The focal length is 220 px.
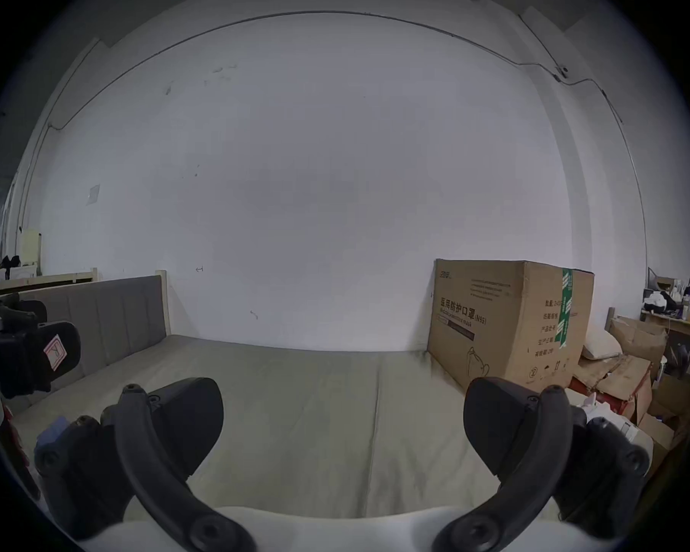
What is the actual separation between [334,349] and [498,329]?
778 millimetres

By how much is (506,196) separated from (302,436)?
156.6 centimetres

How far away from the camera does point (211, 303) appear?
102.4 centimetres

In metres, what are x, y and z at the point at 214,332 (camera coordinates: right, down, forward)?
(-0.724, 0.315, 1.034)

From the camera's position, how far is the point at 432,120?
3.290 ft

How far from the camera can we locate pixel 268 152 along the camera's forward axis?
986 millimetres

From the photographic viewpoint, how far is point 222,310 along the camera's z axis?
1.030 m

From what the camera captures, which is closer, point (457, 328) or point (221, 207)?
point (457, 328)

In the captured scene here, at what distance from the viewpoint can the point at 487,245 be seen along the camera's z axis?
3.532 feet

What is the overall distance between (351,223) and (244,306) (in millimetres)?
694

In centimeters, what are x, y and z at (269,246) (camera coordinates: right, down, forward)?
(-37.3, -14.5, 102.5)

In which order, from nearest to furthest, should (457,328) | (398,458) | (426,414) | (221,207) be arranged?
(398,458), (426,414), (457,328), (221,207)

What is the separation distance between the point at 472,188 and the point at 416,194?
37.2 cm

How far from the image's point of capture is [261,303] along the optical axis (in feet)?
3.415

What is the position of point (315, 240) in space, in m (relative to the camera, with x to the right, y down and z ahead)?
(-0.143, -0.172, 1.036)

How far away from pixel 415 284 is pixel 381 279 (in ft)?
0.604

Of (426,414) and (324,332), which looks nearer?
(426,414)

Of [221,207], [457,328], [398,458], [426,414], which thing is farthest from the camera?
[221,207]

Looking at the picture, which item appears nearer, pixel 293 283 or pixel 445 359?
pixel 445 359

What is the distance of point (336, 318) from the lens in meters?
1.067

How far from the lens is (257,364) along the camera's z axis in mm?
835

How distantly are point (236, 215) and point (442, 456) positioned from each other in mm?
1268

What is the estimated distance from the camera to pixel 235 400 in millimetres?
562
